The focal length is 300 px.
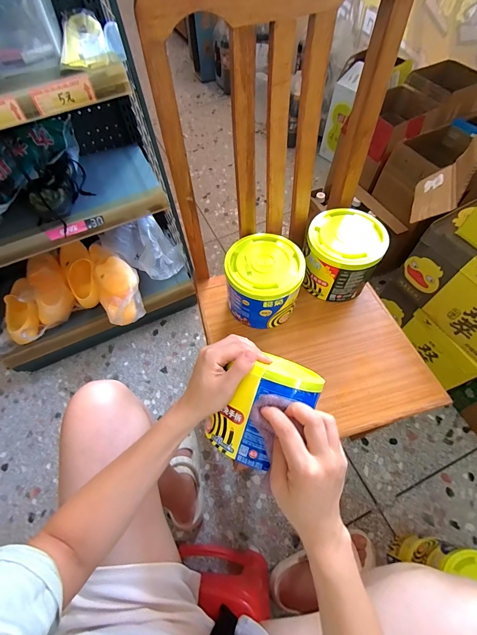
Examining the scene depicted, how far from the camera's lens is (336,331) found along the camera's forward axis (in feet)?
1.888

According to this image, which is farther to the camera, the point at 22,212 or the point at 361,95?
the point at 22,212

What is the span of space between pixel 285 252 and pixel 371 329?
0.735 ft

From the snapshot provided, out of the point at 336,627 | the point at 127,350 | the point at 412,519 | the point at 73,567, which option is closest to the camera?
the point at 336,627

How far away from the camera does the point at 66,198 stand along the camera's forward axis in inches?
25.94

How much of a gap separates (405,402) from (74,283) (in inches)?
36.25

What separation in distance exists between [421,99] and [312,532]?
122.0 cm

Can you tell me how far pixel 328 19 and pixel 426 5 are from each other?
46.97 inches

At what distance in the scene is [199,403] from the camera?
35.5 cm

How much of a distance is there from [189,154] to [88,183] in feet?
3.146

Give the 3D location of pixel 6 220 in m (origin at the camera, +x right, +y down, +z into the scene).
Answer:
(-0.548, -0.230, 0.675)

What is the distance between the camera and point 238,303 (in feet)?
1.717

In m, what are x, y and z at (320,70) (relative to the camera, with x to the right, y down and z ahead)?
(0.104, -0.317, 0.379)

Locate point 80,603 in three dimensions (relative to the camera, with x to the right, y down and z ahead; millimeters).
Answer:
(-212, 383, 398)

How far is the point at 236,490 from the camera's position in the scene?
806mm

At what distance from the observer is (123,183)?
73.9 cm

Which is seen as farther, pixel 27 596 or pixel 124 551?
pixel 124 551

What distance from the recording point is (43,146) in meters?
0.649

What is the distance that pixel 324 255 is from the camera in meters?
0.518

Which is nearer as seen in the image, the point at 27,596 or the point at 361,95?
the point at 27,596

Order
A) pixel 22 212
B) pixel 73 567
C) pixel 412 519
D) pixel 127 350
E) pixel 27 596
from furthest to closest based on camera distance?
pixel 127 350 → pixel 412 519 → pixel 22 212 → pixel 73 567 → pixel 27 596

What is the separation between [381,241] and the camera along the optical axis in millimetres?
523

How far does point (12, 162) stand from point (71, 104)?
0.905ft
